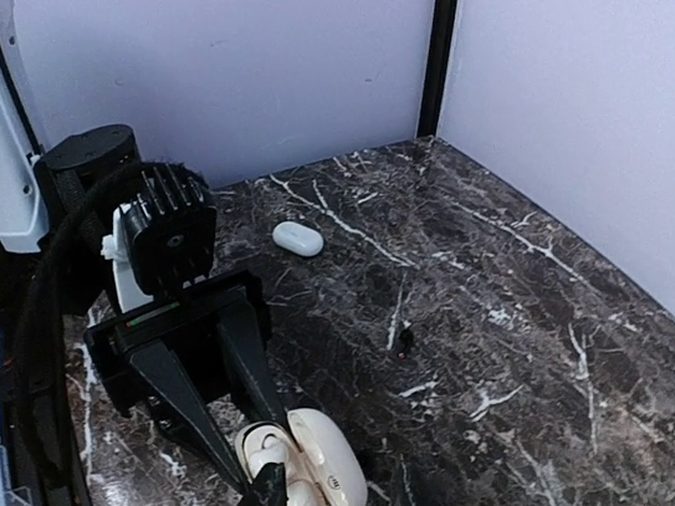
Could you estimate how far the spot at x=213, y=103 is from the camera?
That's 23.7 inches.
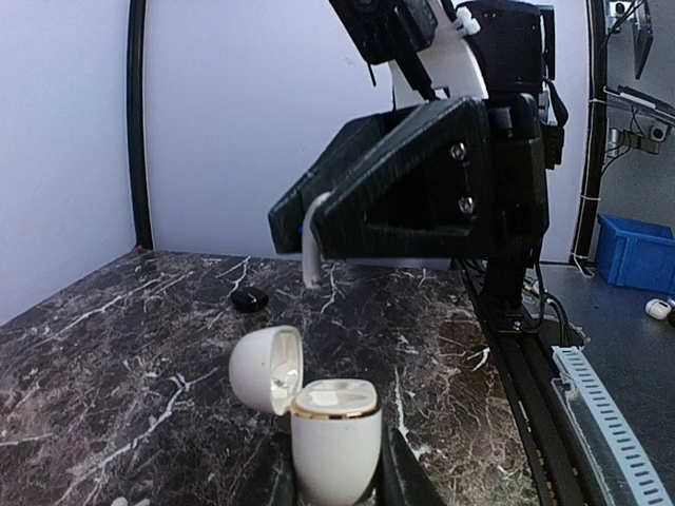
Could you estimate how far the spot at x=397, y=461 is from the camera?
That's 3.0 inches.
